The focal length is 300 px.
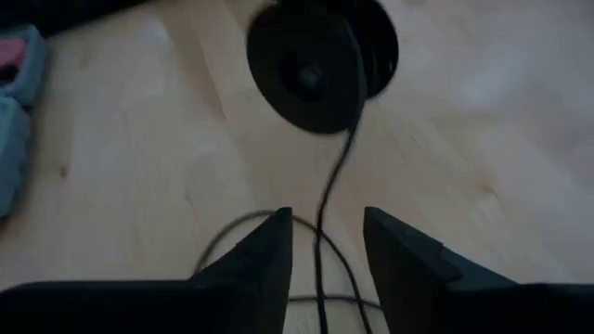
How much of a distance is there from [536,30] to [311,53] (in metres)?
0.231

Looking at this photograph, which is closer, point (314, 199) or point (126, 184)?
point (314, 199)

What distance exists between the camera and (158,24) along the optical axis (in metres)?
0.344

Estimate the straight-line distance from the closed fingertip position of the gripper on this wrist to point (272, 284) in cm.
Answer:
4.4

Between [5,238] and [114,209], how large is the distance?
80 millimetres

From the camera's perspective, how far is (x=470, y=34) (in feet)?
0.832

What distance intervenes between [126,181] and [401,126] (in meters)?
0.202

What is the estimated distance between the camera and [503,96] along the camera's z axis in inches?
8.30

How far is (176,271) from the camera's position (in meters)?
0.177

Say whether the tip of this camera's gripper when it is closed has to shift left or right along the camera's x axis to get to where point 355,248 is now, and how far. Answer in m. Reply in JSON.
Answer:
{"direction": "right", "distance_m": 0.021}

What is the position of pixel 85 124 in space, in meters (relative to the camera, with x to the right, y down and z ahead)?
(-0.188, -0.039, 0.264)

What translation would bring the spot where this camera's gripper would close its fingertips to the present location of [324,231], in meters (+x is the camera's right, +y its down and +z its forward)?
(0.005, 0.018, 0.067)

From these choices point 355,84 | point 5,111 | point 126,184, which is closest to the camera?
point 355,84

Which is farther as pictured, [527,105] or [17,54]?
[17,54]

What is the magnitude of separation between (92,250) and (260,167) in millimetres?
121

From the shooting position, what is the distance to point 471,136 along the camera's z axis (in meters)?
0.196

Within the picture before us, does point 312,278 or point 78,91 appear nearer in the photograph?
point 312,278

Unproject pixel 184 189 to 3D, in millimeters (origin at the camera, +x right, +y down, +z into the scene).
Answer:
(-79, 15, 209)

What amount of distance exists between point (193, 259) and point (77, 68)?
0.273 meters

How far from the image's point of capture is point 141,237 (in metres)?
0.193

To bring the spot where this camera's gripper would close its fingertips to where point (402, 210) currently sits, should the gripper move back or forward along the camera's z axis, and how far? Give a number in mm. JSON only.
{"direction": "forward", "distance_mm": 67}

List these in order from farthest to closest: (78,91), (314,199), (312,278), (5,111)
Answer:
(78,91) > (5,111) > (314,199) > (312,278)

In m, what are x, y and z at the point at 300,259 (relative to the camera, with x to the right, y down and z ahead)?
(0.001, 0.051, 0.170)

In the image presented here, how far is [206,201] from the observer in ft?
0.657

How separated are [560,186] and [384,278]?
5.95 inches

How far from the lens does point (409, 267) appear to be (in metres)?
0.070

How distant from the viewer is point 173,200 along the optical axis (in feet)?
0.673
